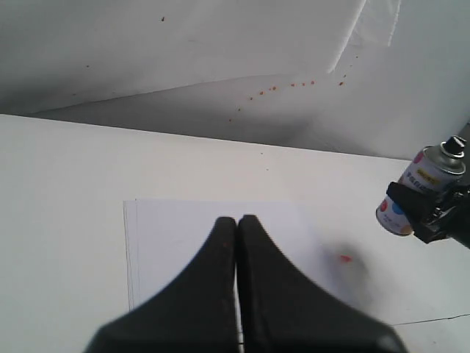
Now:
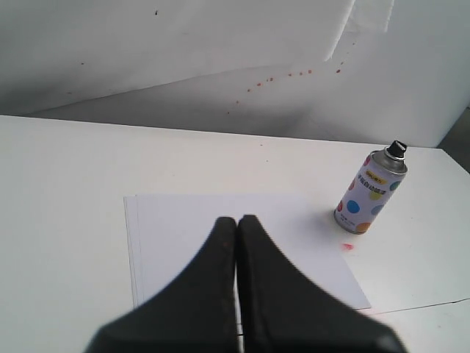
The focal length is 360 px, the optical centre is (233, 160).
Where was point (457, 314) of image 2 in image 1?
[453, 330]
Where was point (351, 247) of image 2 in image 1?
[349, 259]
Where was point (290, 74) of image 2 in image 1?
[293, 84]
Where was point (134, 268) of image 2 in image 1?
[130, 272]
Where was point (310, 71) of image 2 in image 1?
[313, 82]
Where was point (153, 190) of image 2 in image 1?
[153, 194]
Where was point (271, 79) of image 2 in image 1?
[274, 88]
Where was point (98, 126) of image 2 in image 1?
[100, 129]
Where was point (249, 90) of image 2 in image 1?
[251, 98]
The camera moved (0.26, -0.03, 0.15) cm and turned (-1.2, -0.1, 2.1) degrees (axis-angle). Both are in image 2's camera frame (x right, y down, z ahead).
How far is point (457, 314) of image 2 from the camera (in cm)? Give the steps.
In image 1: (453, 330)
Lens distortion: small
With the camera's turn undone = (453, 330) rotated by (1.2, 0.1, -2.1) degrees = (458, 313)
Parallax in x = 458 - 457 = 1 px, too small to triangulate
Depth by eye: about 53.3 cm
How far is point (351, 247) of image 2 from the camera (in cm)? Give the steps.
In image 1: (349, 259)
Lens distortion: small
With the camera's turn undone = (349, 259) rotated by (1.2, 0.1, -2.1) degrees = (352, 247)
Parallax in x = 352 - 351 = 1 px, too small to triangulate
Depth by eye: about 58.5 cm
